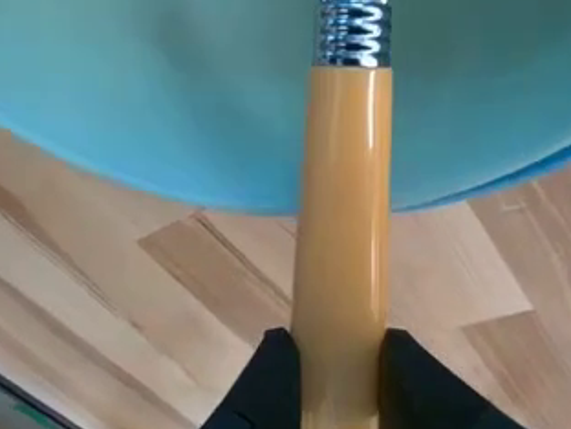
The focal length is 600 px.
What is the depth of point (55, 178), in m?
0.23
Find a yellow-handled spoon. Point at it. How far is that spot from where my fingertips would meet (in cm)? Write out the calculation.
Where the fingertips would meet: pixel (341, 359), depth ≈ 10.9 cm
Yellow-handled spoon: pixel (341, 248), depth ≈ 9.6 cm
Ahead = object depth - fingertip depth = 9.6 - 10.9 = -1.3 cm
Right of the fingertips ≈ -0.1 cm
Down from the fingertips ≈ -2.0 cm
Straight-line distance = sqrt(ahead^2 + right^2 + down^2) = sqrt((-1.3)^2 + (-0.1)^2 + (-2.0)^2) = 2.4 cm
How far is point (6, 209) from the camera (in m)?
0.25
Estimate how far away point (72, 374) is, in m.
0.35
